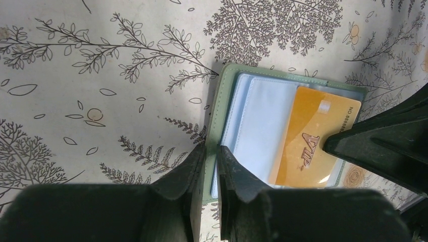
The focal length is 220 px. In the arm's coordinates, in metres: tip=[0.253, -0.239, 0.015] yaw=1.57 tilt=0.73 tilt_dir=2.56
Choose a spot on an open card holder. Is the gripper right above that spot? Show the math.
Open card holder: pixel (222, 107)
Where the gripper would land: (208, 147)
Error right in the image ≈ 0.009 m
Error up in the image ≈ 0.030 m
Image right, in the arm's axes = (cos(yaw), sin(yaw)) = (cos(1.57), sin(1.57)) = (0.001, 1.000)
Image up, in the arm's axes = (-sin(yaw), cos(yaw)) = (-1.000, 0.001)
Move = error right × image right + error up × image up = 0.009 × (0.001, 1.000) + 0.030 × (-1.000, 0.001) = (-0.030, 0.009) m
Goal = tip + move = (0.253, -0.239) + (-0.030, 0.009) = (0.223, -0.230) m
Length of the move = √((-0.030)² + 0.009²) = 0.031 m
Lined up (within 0.02 m)? 0.031 ≥ 0.02, so no
